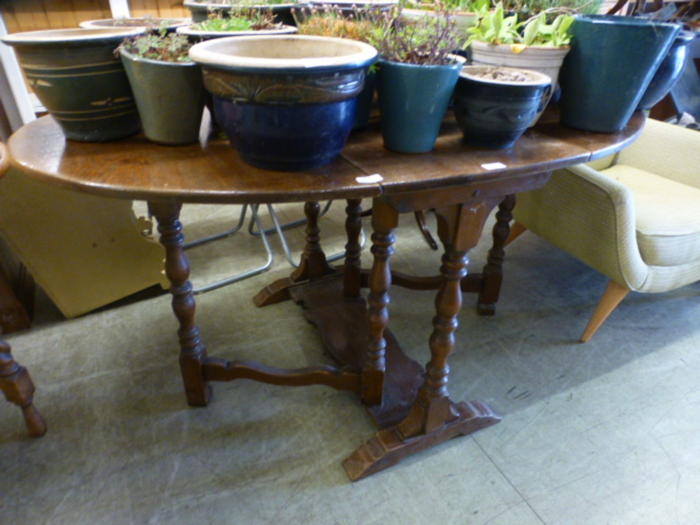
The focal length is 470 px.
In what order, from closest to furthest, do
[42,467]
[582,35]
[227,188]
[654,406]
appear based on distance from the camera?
[227,188], [582,35], [42,467], [654,406]

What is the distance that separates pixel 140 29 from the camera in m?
0.91

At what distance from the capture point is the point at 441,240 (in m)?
1.04

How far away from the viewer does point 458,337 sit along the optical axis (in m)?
1.70

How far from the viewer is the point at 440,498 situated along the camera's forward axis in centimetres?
118

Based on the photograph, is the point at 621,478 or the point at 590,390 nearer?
the point at 621,478

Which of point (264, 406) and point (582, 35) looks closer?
point (582, 35)

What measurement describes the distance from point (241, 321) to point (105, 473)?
2.20 feet

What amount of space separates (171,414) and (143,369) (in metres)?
0.23

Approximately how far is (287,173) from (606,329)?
1.49 meters

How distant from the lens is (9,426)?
1.32 meters

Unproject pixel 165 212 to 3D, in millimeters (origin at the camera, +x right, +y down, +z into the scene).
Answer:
(-415, -114, 1053)

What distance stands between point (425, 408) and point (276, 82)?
87 centimetres

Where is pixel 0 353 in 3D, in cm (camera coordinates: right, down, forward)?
(-88, 23, 118)

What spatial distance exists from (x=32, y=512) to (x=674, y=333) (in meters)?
2.09

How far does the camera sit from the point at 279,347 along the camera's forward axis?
1.63 meters

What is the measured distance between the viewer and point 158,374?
151 cm

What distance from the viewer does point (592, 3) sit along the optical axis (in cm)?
115

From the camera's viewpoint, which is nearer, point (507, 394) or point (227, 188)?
point (227, 188)

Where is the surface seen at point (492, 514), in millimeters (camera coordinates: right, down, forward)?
(351, 622, 1153)

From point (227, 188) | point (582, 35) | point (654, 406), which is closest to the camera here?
point (227, 188)

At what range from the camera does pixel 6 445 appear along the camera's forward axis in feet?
4.17

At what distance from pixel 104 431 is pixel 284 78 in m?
1.14
